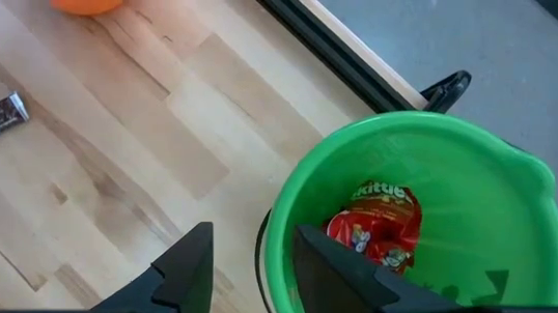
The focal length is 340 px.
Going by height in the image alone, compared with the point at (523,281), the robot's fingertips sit higher.
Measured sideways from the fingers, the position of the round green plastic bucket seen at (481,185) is 152 mm right.
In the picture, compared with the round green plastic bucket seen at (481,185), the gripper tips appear lower.
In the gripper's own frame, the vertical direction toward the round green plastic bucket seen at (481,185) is down.
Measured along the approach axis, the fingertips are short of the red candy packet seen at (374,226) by 135 mm.
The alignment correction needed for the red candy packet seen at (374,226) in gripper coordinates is 100 mm right and 66 mm down.
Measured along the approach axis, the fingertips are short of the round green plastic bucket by 107 mm.
